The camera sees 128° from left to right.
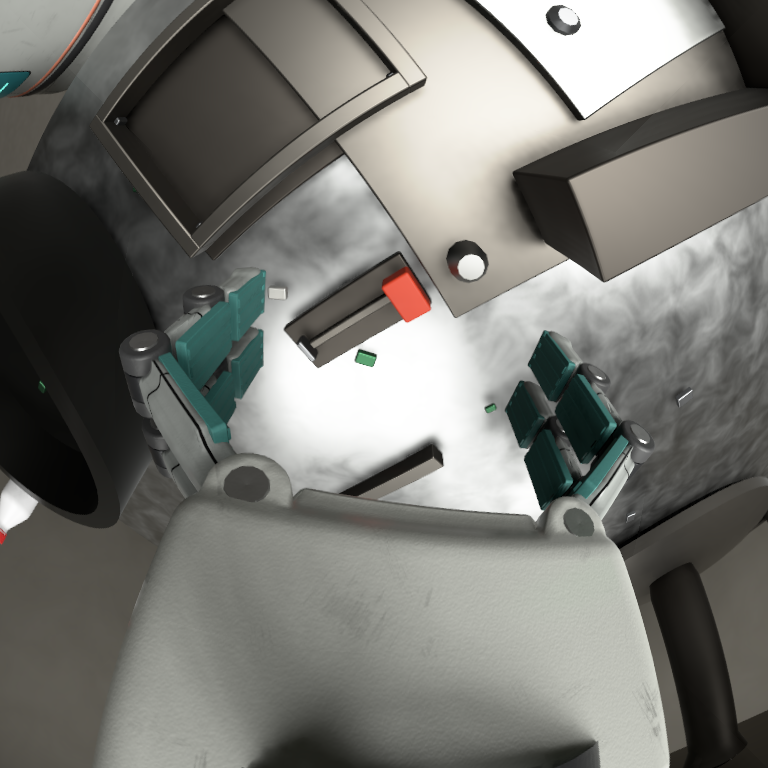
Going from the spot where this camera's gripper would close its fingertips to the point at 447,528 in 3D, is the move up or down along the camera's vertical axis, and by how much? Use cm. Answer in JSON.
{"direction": "down", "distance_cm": 4.1}

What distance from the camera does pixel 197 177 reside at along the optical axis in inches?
8.16

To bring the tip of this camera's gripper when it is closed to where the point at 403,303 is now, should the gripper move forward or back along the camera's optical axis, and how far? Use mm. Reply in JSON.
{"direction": "forward", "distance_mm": 89}

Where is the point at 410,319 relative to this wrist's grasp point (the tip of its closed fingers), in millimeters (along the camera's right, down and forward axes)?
(12, -30, 96)

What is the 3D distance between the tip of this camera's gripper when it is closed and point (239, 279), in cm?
7.2

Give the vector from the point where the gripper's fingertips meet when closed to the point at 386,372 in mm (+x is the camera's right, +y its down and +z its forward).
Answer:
(-4, 6, 180)

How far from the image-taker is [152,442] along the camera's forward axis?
0.281 feet

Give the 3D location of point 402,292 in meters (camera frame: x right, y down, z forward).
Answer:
(0.013, -0.063, 0.232)

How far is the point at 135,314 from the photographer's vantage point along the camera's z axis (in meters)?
0.260

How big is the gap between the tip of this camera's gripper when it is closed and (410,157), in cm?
13.8

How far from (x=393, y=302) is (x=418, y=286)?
0.070ft

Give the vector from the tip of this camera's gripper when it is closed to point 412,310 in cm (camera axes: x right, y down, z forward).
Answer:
(1.4, -3.5, 9.2)

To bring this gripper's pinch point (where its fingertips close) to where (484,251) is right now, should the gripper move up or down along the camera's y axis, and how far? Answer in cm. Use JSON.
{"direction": "up", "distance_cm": 7.8}

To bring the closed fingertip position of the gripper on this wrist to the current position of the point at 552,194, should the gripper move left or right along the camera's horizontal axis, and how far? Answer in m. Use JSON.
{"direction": "right", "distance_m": 0.084}

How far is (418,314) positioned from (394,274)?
3.4cm

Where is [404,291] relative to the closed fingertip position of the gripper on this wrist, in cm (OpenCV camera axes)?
(0.7, -4.7, 8.4)

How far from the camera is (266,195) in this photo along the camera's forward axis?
8.65 inches

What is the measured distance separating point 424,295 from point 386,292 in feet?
0.093

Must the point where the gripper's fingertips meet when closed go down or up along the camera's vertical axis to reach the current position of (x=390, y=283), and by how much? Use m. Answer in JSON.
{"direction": "up", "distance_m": 0.052}

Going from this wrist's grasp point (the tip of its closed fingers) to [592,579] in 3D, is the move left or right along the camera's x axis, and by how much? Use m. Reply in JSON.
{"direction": "right", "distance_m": 0.029}
